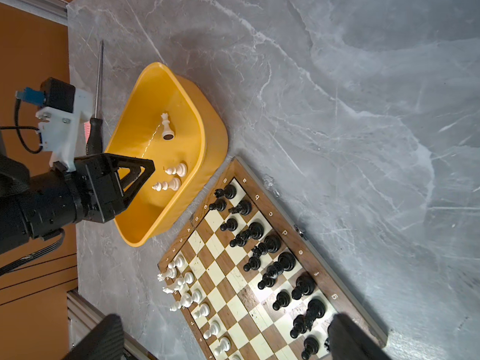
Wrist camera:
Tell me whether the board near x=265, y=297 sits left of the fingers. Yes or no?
No
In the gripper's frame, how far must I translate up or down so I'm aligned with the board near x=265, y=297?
Down: 0.172 metres
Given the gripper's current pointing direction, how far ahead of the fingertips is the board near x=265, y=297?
0.157 metres
